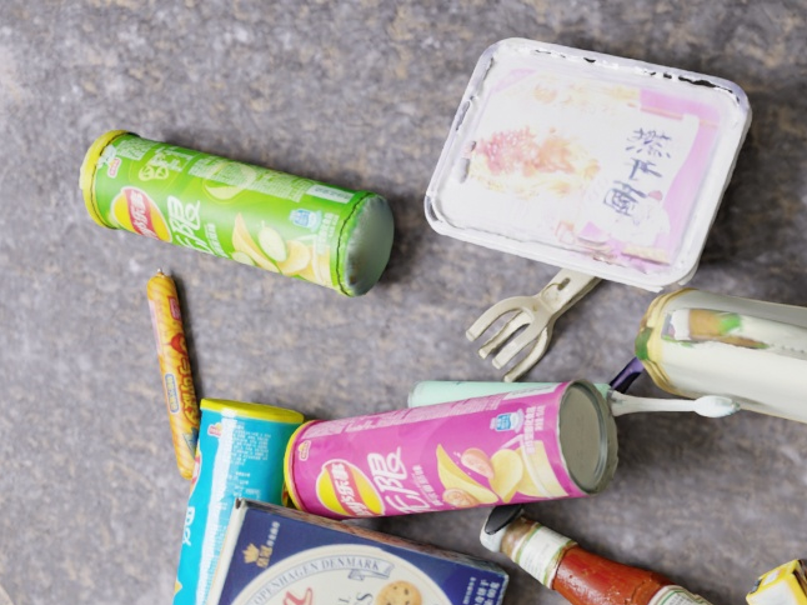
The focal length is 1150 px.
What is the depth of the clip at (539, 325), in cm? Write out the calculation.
Opposite edges: (497, 370), (591, 276)
Physical size across the line of sight: about 8.7 cm
Size in pixels = sqrt((591 - 497)^2 + (370 - 276)^2) = 133 px
Distance = focal length * physical size / size in pixels = 1150 * 8.7 / 133 = 75.2 cm
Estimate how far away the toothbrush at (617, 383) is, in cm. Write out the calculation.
Opposite edges: (642, 364), (486, 533)
Physical size across the line of sight: about 14.6 cm
Size in pixels = sqrt((642 - 486)^2 + (533 - 364)^2) = 230 px
Distance = focal length * physical size / size in pixels = 1150 * 14.6 / 230 = 73.0 cm
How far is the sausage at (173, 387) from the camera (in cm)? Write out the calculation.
Opposite edges: (158, 271), (193, 477)
Physical size across the line of sight: about 15.4 cm
Size in pixels = sqrt((193 - 158)^2 + (477 - 271)^2) = 209 px
Distance = focal length * physical size / size in pixels = 1150 * 15.4 / 209 = 84.7 cm
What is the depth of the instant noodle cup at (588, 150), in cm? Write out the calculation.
Opposite edges: (451, 122), (722, 198)
Physical size across the line of sight: about 17.4 cm
Size in pixels = sqrt((722 - 451)^2 + (198 - 122)^2) = 281 px
Distance = focal length * physical size / size in pixels = 1150 * 17.4 / 281 = 71.2 cm
